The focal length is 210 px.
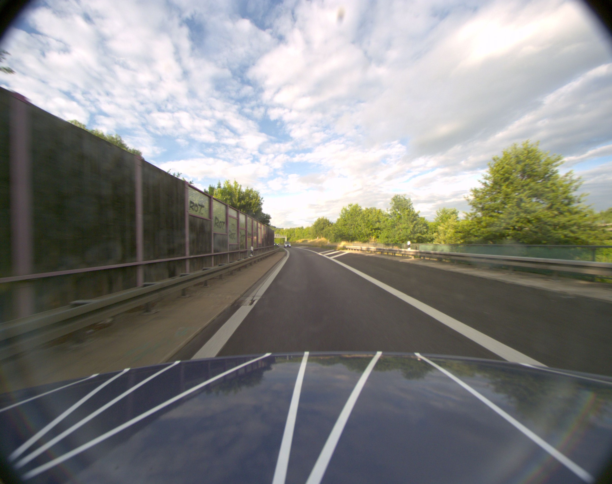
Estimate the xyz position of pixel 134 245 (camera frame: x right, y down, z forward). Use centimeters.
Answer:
(-380, 3, 472)

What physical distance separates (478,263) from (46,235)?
1330cm

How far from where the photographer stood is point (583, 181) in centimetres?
986

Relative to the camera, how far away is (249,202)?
25884mm

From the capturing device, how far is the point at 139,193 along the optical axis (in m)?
4.86

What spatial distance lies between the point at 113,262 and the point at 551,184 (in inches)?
682

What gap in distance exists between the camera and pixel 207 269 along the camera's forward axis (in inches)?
330

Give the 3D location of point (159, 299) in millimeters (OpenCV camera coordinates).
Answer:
(-2974, 1103, 4333)

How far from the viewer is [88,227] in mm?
3710

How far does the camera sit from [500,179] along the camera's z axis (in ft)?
37.8

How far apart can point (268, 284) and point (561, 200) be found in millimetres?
14469

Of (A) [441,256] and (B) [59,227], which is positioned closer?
(B) [59,227]

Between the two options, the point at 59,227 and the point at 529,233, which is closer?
the point at 59,227

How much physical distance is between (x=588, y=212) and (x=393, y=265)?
930 centimetres

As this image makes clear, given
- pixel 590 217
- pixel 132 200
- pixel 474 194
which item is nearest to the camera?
pixel 132 200

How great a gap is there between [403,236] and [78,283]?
102 feet

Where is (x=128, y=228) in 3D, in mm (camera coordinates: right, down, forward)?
(-3787, -344, 4550)

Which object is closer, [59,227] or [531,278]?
[59,227]

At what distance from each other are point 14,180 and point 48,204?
16.8 inches

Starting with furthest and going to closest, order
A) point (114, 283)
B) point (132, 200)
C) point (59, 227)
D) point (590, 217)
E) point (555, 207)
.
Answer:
1. point (555, 207)
2. point (590, 217)
3. point (132, 200)
4. point (114, 283)
5. point (59, 227)

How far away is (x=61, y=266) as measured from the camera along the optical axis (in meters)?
3.29

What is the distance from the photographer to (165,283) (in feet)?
18.8

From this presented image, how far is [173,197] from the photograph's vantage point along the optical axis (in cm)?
615
